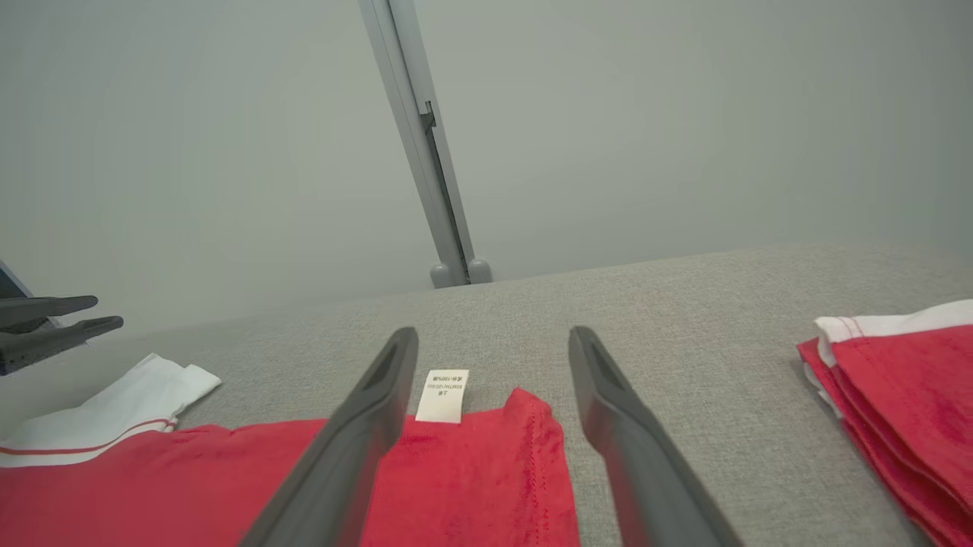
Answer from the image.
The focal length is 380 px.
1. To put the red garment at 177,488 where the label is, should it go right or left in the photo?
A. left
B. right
B.
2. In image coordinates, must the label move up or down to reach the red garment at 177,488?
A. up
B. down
B.
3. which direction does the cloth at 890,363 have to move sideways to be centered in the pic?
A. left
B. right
A.
